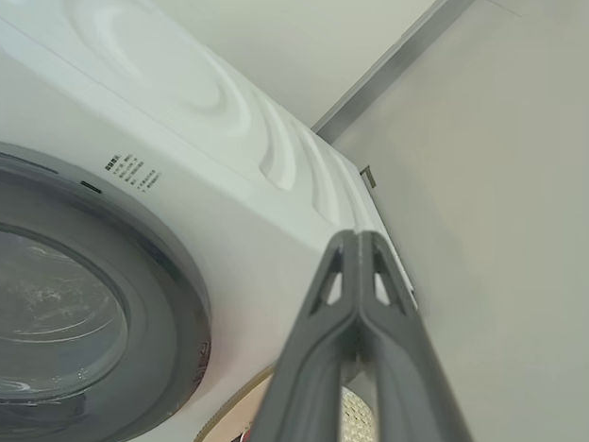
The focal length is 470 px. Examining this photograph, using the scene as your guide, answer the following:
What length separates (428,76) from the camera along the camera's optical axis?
94.6cm

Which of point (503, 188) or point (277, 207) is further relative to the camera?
point (503, 188)

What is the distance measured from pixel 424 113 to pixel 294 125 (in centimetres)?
28.3

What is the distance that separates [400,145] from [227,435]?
580mm

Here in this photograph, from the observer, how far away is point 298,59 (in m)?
0.982

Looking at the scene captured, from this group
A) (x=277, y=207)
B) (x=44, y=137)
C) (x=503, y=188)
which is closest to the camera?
(x=44, y=137)

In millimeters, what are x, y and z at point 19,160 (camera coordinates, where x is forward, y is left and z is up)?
(395, 223, 50)

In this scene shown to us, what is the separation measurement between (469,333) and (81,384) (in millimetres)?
481

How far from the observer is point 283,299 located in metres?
0.557

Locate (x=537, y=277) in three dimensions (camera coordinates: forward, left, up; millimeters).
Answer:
(528, -285, -66)

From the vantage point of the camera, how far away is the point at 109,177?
0.436 m

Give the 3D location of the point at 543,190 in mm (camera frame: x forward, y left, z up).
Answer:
(581, -324, 40)

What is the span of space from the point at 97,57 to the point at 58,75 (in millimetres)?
75

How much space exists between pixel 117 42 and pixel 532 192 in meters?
0.535

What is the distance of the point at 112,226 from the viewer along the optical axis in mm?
422

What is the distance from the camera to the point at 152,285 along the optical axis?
0.477 metres

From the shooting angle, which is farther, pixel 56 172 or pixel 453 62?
pixel 453 62

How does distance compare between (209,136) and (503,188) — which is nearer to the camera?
(209,136)

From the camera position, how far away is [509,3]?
0.849 meters

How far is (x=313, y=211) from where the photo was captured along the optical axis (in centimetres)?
57.7

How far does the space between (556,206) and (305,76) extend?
2.048ft

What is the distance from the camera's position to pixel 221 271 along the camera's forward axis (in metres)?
0.519

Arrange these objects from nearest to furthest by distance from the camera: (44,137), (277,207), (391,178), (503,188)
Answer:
(44,137)
(277,207)
(503,188)
(391,178)
